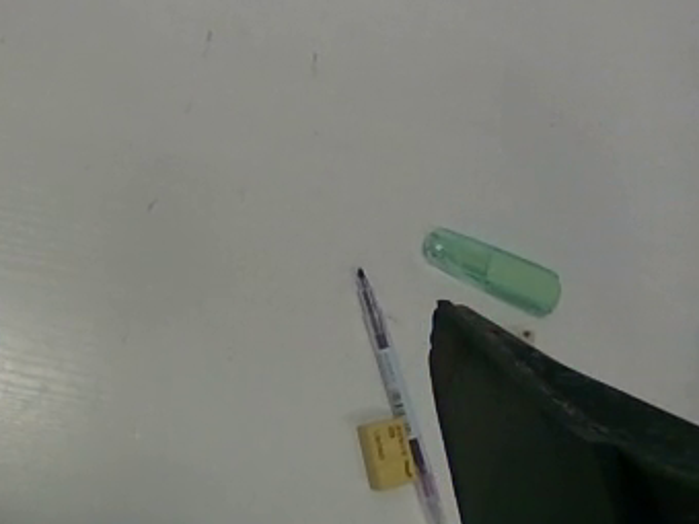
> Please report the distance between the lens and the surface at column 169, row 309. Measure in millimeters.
394
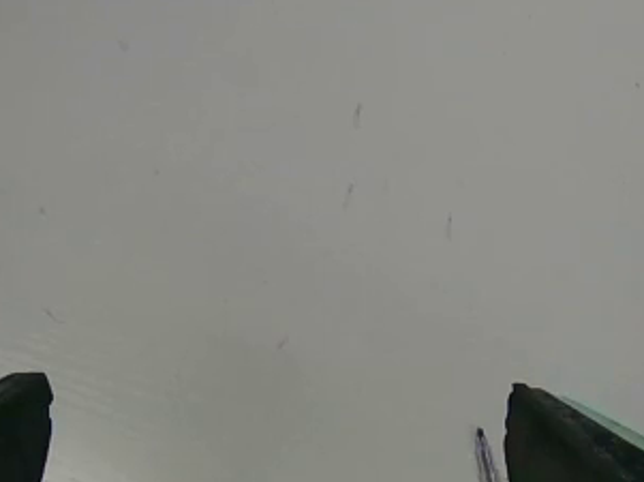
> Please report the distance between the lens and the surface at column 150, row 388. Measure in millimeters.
405
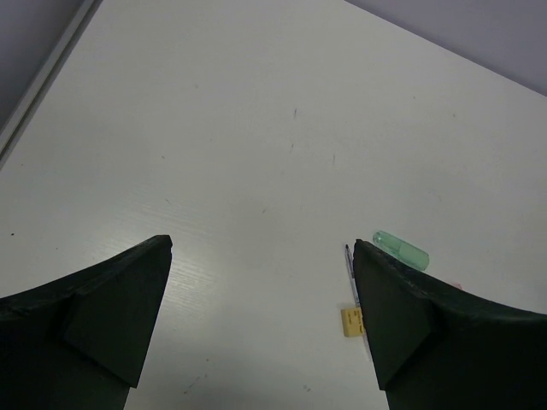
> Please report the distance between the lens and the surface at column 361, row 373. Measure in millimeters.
398
